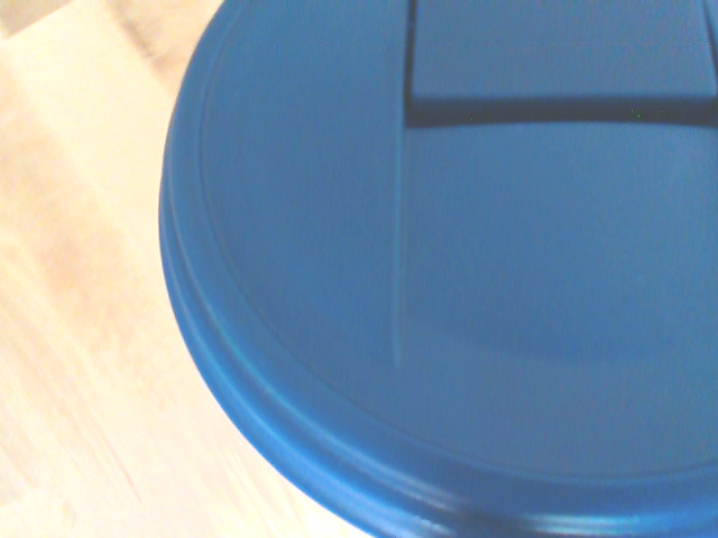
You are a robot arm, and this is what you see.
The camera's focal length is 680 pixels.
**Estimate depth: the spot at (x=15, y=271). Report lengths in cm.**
35.4 cm

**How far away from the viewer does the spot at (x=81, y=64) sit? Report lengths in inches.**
13.8 in

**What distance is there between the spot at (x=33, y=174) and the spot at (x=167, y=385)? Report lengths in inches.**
5.1 in

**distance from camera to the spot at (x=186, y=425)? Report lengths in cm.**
36.3 cm

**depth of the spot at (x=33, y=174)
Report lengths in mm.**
351 mm

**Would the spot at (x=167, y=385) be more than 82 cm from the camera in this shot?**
no

